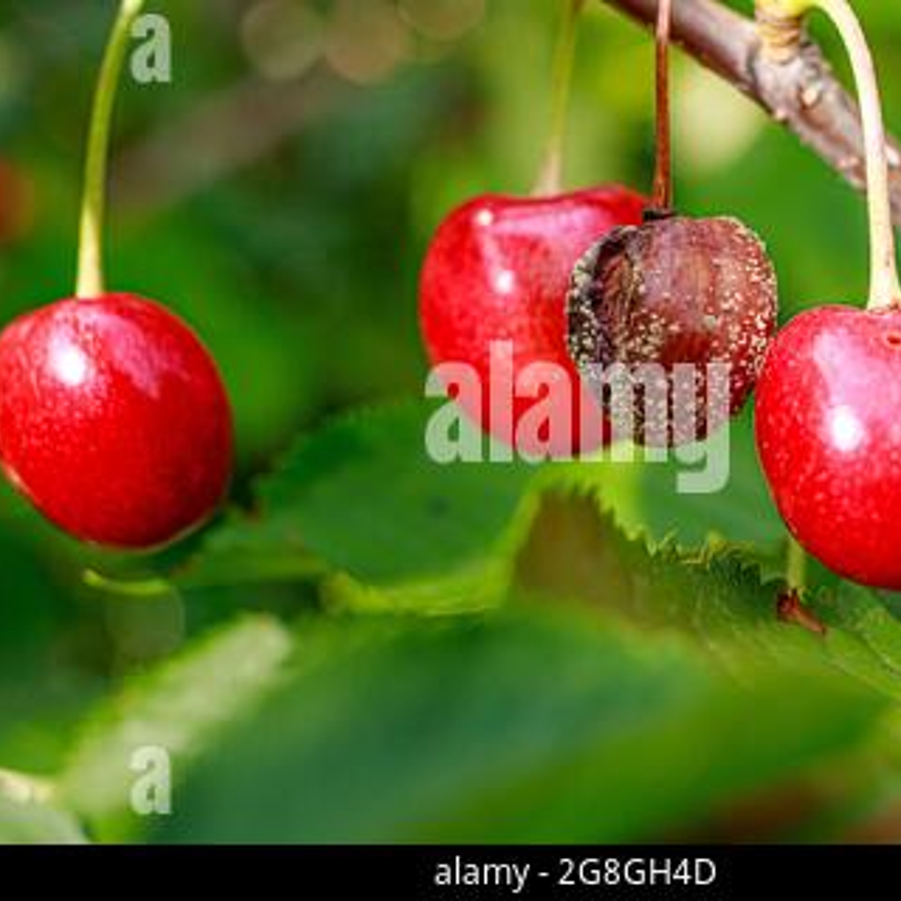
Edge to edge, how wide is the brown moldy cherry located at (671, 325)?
Approx. 1.5 centimeters
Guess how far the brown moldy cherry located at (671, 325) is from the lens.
Approx. 23.1 centimeters
